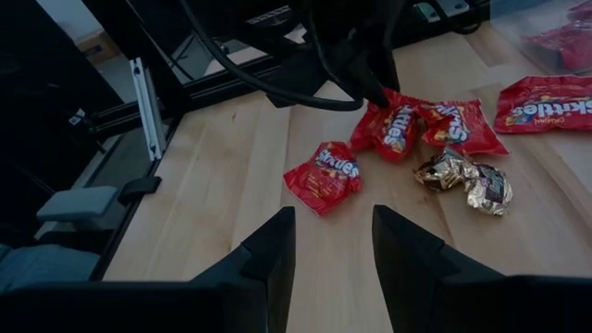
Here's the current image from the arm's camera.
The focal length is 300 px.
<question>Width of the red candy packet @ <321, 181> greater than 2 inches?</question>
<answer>Yes</answer>
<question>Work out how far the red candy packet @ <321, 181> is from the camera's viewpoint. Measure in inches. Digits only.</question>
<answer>10.9</answer>
